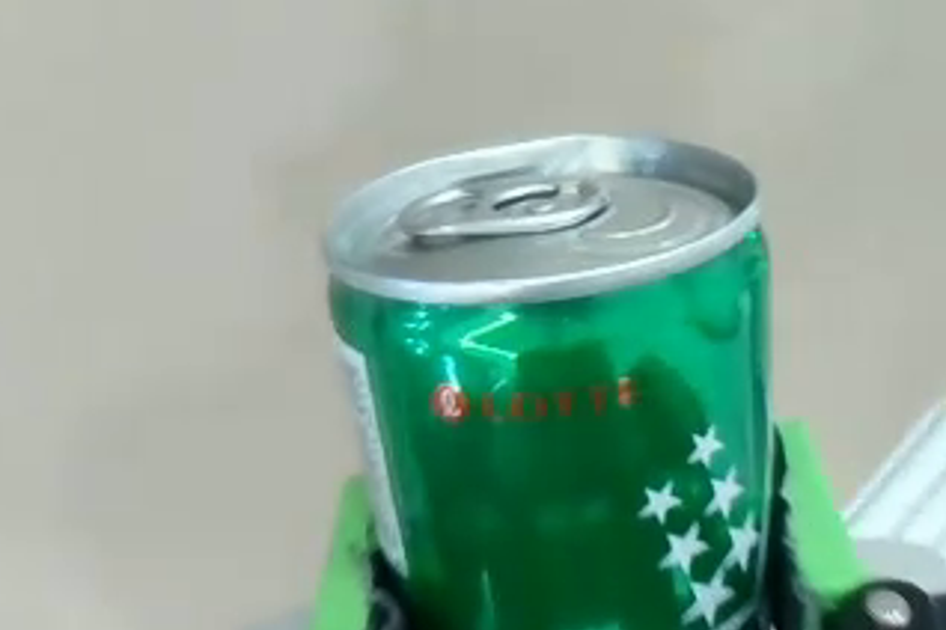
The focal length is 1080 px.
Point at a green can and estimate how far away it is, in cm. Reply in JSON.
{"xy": [545, 301], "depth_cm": 10.3}
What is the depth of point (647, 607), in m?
0.112
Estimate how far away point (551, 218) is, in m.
0.117
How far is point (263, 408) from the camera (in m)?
0.389
